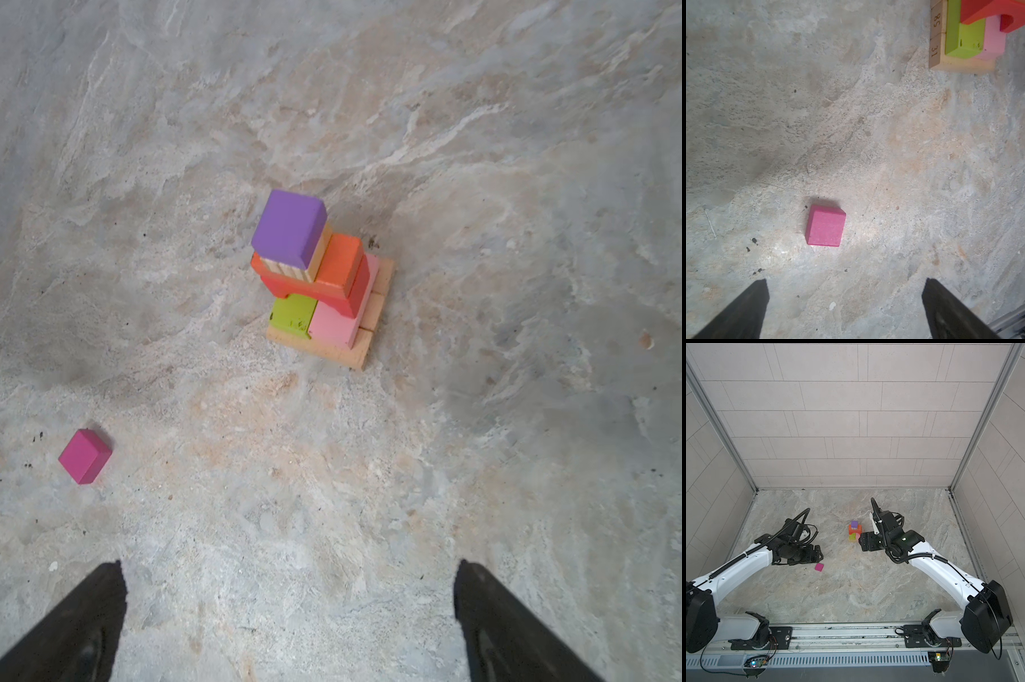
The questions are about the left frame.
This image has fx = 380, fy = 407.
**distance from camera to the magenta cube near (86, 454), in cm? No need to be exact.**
Its depth is about 31 centimeters.

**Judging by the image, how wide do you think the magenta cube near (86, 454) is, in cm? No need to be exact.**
Probably around 3 centimeters.

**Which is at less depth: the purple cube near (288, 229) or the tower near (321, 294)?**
The purple cube is in front.

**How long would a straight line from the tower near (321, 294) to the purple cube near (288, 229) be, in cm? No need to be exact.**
Best guess: 5 centimeters.

